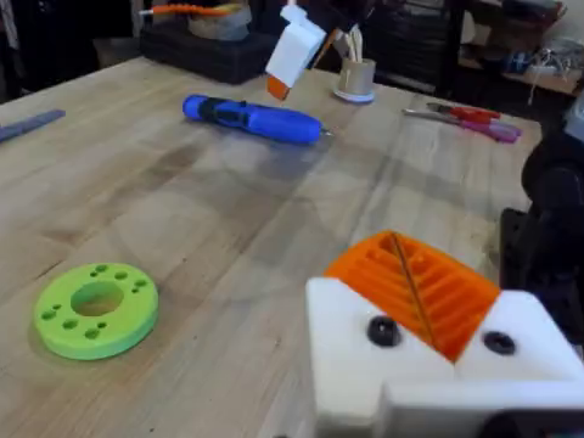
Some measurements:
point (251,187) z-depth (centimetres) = 54
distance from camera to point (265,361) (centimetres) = 34
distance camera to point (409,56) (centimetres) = 167
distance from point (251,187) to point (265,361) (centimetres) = 25
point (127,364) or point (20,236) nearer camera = point (127,364)
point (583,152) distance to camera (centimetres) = 41
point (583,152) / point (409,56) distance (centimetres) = 138
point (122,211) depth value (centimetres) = 46
